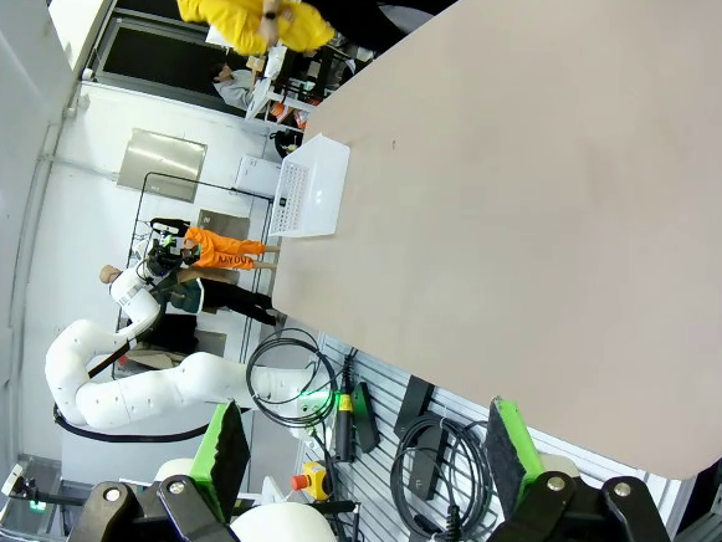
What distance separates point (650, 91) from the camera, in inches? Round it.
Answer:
It's about 13 in away.
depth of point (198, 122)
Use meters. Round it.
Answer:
The depth is 4.04 m.
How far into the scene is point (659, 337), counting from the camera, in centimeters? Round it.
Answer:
30 cm from the camera.
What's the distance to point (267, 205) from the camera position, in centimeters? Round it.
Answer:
Looks like 442 cm.
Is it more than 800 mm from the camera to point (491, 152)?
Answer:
No
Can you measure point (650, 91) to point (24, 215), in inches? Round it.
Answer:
It's about 165 in.
